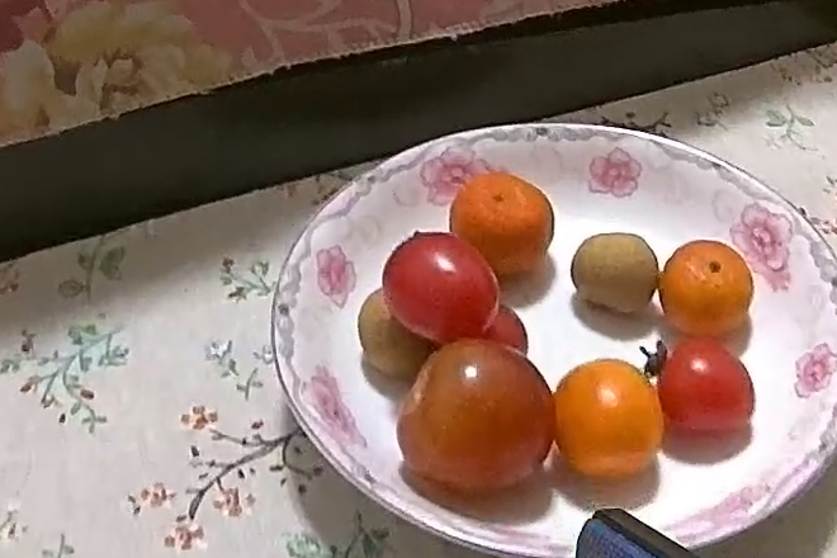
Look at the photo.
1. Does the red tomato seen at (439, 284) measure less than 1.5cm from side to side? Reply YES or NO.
NO
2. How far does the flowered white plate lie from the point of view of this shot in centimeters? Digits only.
32.6
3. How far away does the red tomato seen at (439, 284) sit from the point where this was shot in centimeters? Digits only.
25.9
